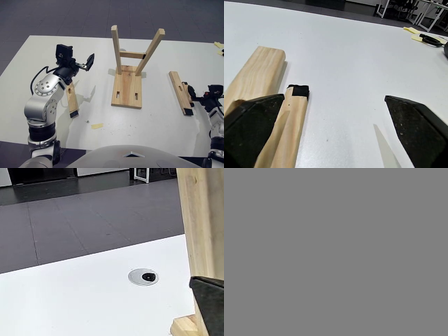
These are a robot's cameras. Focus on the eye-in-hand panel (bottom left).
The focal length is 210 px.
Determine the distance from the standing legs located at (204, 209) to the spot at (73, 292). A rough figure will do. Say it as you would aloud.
Twelve inches.
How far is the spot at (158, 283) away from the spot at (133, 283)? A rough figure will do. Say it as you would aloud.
Two inches.
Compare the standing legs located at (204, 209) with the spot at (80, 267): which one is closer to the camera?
The standing legs located at (204, 209).
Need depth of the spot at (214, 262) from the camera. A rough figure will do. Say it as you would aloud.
Seven inches.
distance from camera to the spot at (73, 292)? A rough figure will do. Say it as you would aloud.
Sixteen inches.
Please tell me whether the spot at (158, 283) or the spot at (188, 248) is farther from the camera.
The spot at (158, 283).
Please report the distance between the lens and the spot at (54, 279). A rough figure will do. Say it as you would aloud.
Seventeen inches.
